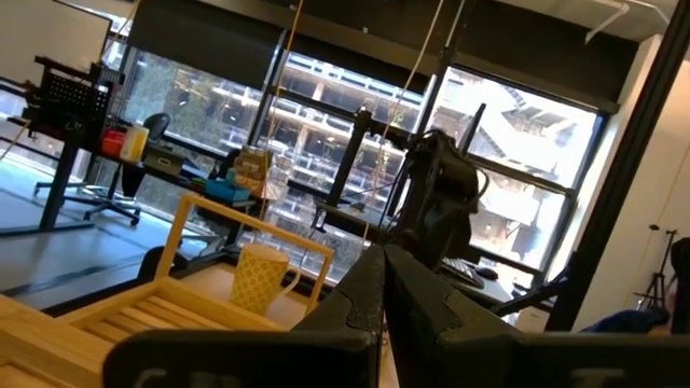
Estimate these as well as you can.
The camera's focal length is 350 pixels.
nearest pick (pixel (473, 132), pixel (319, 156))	pixel (473, 132)
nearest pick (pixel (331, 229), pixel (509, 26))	pixel (331, 229)
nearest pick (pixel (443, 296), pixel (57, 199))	pixel (443, 296)
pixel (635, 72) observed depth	9 ft
